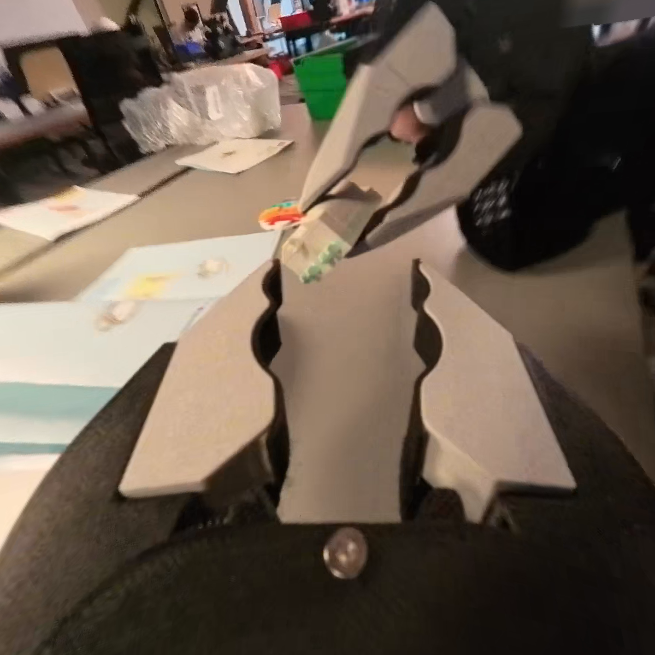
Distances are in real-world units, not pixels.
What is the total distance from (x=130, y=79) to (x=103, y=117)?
24.8 centimetres

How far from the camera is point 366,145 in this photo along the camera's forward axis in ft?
0.51

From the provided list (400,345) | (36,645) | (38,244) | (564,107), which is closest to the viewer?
(36,645)

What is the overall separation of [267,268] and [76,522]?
3.16 inches

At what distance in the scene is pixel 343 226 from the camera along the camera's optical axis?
5.91 inches

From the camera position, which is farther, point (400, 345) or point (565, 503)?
point (400, 345)

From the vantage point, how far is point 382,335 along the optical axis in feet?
0.80

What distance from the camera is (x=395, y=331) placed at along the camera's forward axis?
0.24 meters

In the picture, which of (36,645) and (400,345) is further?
(400,345)

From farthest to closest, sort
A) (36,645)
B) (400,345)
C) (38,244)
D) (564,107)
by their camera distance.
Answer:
(38,244), (400,345), (564,107), (36,645)

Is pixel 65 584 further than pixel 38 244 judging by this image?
No

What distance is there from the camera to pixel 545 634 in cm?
4.5

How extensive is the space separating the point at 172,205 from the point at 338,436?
0.43 metres

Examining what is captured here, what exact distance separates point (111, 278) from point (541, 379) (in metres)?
0.39

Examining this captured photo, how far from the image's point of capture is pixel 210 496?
0.216 ft

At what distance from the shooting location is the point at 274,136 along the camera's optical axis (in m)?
0.67

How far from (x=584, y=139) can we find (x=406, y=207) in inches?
7.00

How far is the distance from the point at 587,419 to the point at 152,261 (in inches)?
15.52

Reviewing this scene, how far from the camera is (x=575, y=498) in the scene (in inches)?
2.38

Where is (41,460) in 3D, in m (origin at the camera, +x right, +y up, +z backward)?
(-0.159, -0.073, -0.226)

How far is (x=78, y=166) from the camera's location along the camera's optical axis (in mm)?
3660

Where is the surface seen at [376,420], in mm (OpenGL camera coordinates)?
(27, -49, -200)

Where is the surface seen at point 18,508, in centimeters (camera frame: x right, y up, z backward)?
(-15.6, -9.1, -20.8)
